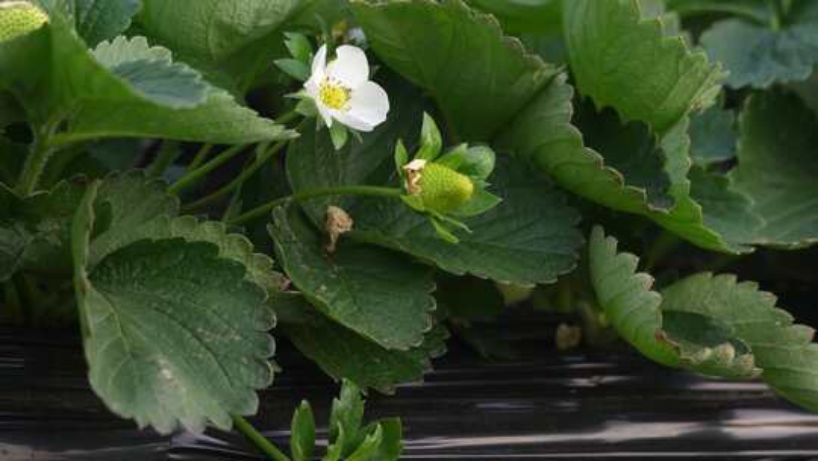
Work out how far the green foliage located at column 170, row 329 is from the camera's viewpoint. Answer in a sentence.
From the lens, the green foliage located at column 170, row 329 is about 0.539 metres away.
Please give distance of the green foliage located at column 170, row 329 from the leaf with holes located at column 356, row 282. Answer in a sentence.
The 3D distance between the green foliage located at column 170, row 329 and the leaf with holes located at column 356, row 282 comes to 0.070 metres.
Depth reading at the leaf with holes located at column 356, row 282? Answer in a sentence.
The leaf with holes located at column 356, row 282 sits 0.588 metres from the camera.
How far is pixel column 506, row 50 from where the picture was taken? Answer in a sentence.
In this image, the depth of pixel column 506, row 50 is roughly 0.603 metres.
